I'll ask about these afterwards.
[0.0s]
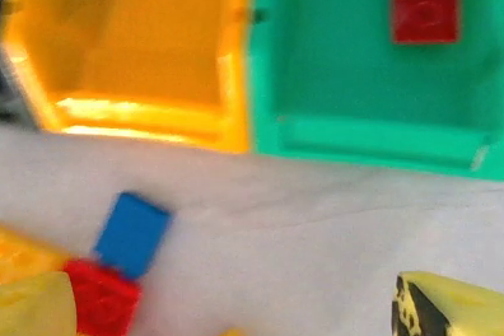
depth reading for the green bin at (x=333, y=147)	242 mm
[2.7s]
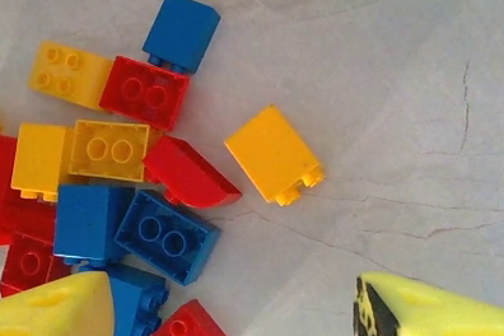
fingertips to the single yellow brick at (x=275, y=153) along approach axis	143 mm
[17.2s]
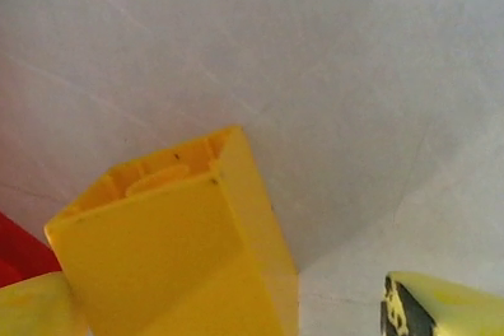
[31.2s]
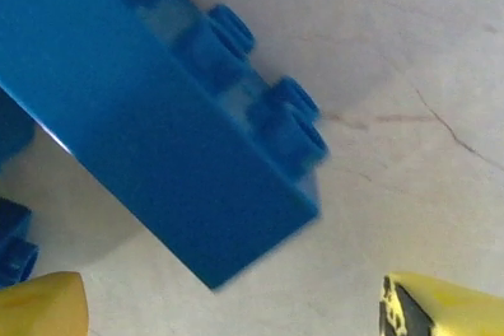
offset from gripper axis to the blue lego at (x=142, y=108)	left by 12 mm / up by 45 mm
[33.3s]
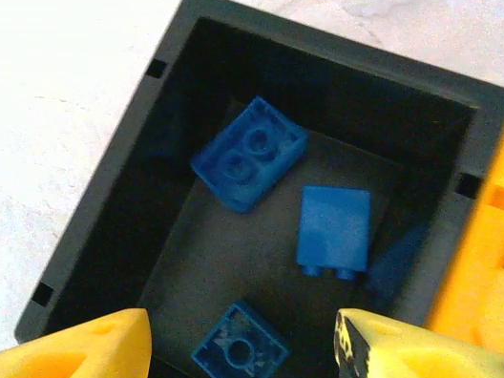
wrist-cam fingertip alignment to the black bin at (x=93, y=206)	left by 52 mm / up by 9 mm
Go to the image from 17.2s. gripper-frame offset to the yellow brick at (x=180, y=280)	left by 9 mm / up by 11 mm / back by 7 mm
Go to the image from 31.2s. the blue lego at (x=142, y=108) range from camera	62 mm
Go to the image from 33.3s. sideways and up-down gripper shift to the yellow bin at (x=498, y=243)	right by 76 mm / up by 9 mm
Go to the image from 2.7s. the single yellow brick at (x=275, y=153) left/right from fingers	right by 23 mm
